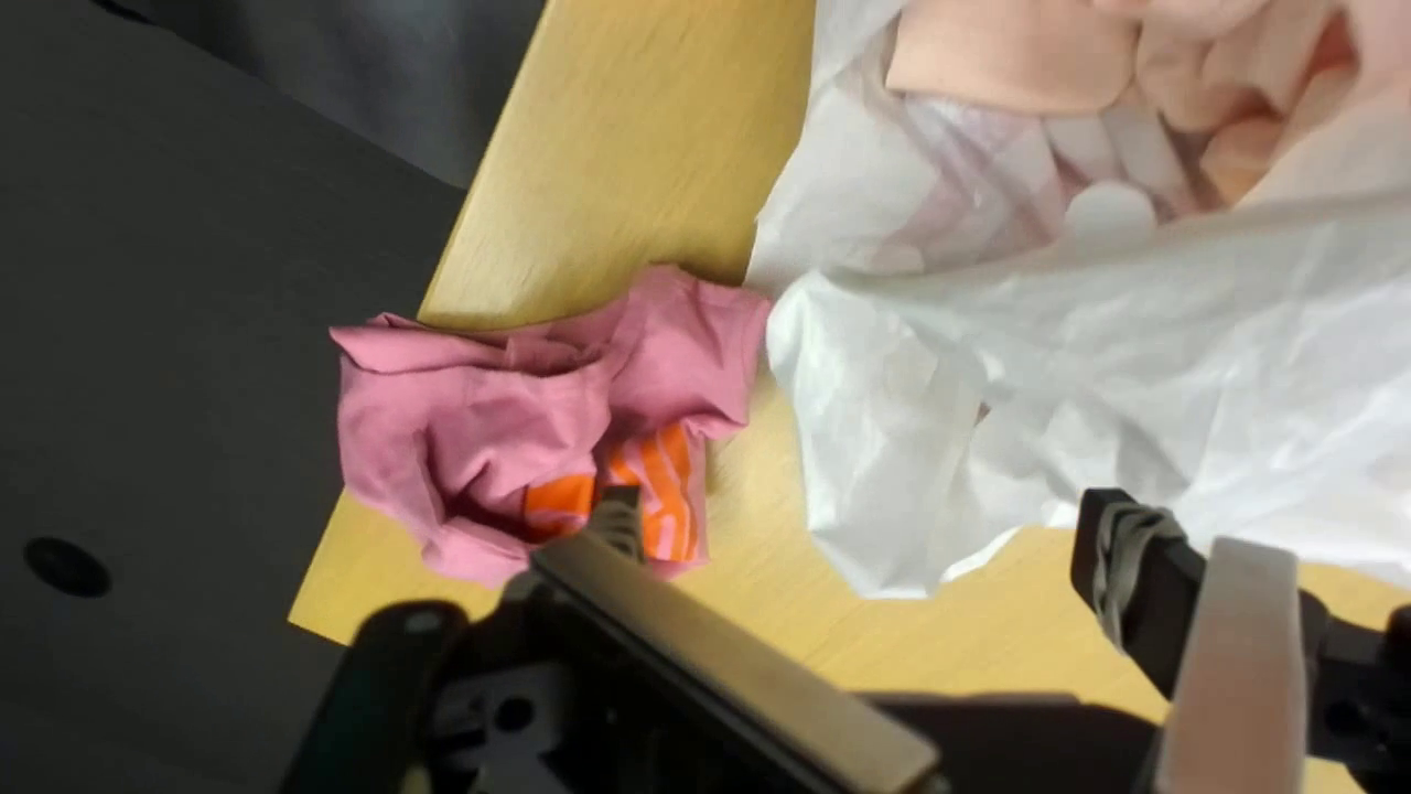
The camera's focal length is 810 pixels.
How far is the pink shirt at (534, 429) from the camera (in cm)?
43.1
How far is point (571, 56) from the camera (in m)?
0.340
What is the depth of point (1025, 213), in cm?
33.8
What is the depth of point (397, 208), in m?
1.340
